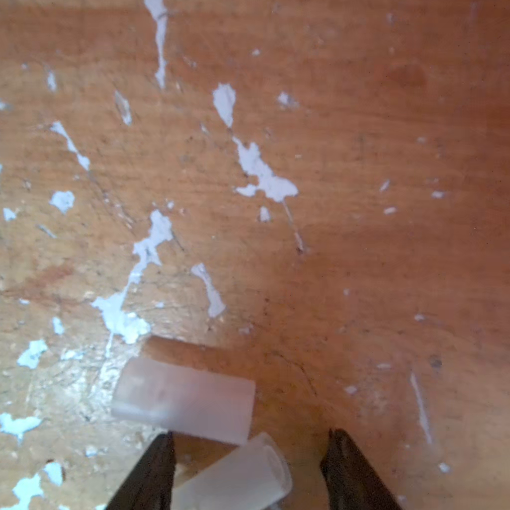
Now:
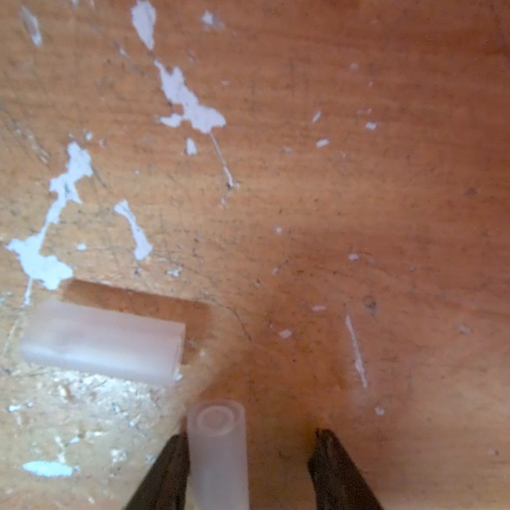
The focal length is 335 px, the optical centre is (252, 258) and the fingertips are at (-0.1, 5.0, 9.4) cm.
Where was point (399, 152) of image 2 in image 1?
[466, 219]
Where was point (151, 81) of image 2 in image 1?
[229, 155]
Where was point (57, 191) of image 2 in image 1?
[139, 254]
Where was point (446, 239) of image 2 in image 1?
out of view
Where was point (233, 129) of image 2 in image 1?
[305, 198]
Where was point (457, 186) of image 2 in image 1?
out of view
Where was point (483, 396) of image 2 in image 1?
out of view
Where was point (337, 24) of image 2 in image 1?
[405, 102]
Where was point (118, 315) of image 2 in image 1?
[195, 372]
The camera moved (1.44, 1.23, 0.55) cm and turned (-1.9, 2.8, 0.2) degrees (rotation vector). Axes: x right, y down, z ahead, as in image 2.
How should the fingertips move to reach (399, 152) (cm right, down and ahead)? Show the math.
In image 1: (466, 219)
Lens distortion: small
Corrected for the turn = (466, 219) rotated by (1.9, -2.8, -0.2) degrees = (444, 208)
Shift in y = 208 − 152 = 56 px
Pixels from centre = 208 − 258 = -50 px
Depth = (focal length × move down − pixels from centre × move ahead) ÷ shift = (335 × 1.23 − (-50) × 0.55) ÷ 56 = (412.05 − (-27.5)) ÷ 56 = 439.55 ÷ 56 = 7.8 cm
Right of the camera ≈ 3.5 cm
Down from the camera ≈ -2.3 cm
From the fingertips = (right, down, depth) − fingertips = (3.5, -2.3, 7.8) − (-0.1, 5.0, 9.4) = (3.6, -7.3, -1.6) cm
Would the fingertips close on that exact spot? no
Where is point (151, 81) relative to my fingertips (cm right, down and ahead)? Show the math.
In image 1: (229, 155)
Lens distortion: small
Corrected for the turn = (229, 155) rotated by (1.9, -2.8, -0.2) degrees = (212, 142)
Shift in x = 212 − 151 = 61 px
Pixels from centre = 212 − 252 = -40 px
Depth = (focal length × move right − pixels from centre × move ahead) ÷ shift = (335 × 1.44 − (-40) × 0.55) ÷ 61 = (482.4 − (-22)) ÷ 61 = 504.4 ÷ 61 = 8.3 cm
Right of the camera ≈ -2.5 cm
Down from the camera ≈ -4.1 cm
From the fingertips = (right, down, depth) − fingertips = (-2.5, -4.1, 8.3) − (-0.1, 5.0, 9.4) = (-2.4, -9.1, -1.1) cm
Would the fingertips close on that exact spot? no
